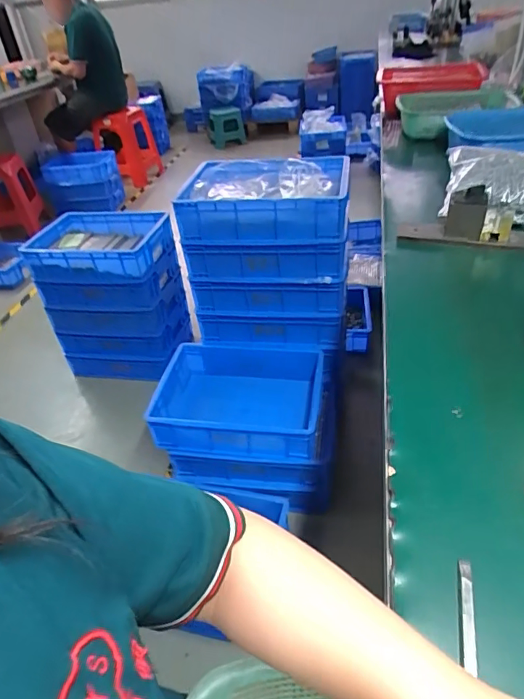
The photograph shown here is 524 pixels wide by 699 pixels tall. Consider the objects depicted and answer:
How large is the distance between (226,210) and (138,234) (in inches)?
25.67

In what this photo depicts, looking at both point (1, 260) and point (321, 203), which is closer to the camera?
point (321, 203)

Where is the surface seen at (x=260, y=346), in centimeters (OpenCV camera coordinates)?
(-0.3, -0.9, 130.5)

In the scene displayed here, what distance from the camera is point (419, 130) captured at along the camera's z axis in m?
1.151

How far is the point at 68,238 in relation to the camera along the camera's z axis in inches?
63.34

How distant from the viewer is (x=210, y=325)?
1303mm

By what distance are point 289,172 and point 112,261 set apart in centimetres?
59.1

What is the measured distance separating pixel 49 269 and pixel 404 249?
1145 millimetres

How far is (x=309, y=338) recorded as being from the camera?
4.161ft

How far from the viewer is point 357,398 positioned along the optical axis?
1528mm

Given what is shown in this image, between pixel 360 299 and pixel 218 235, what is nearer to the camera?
pixel 218 235

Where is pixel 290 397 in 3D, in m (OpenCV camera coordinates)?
(0.080, 0.134, 1.322)

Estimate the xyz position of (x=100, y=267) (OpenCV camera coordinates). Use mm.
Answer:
(-485, -248, 1433)

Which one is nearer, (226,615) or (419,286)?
(226,615)

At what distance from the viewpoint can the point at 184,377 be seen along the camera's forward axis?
1309 millimetres

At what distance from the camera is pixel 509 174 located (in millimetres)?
762

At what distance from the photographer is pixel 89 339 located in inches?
64.01

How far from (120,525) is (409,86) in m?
1.333

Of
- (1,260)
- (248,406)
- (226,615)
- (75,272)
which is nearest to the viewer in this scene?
(226,615)

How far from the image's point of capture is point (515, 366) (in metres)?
0.539

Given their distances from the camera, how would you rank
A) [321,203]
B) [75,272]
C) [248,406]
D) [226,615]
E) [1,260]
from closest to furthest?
1. [226,615]
2. [321,203]
3. [248,406]
4. [75,272]
5. [1,260]

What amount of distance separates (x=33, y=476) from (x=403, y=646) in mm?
213

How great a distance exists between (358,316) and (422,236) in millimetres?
1053
